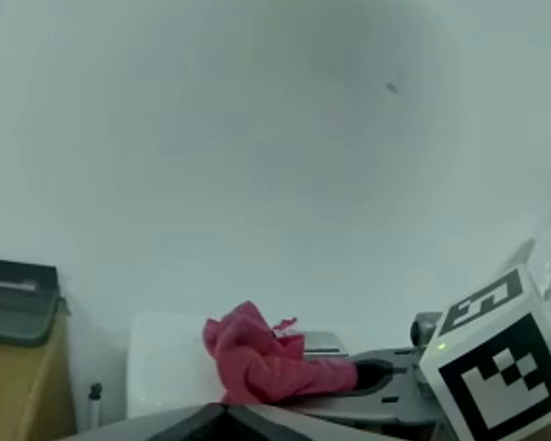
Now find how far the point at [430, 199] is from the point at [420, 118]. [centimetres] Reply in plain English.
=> About 14.6 cm apart.
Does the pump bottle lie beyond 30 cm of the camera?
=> I can't tell, because I don't see any pump bottle.
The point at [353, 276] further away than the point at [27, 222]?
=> yes
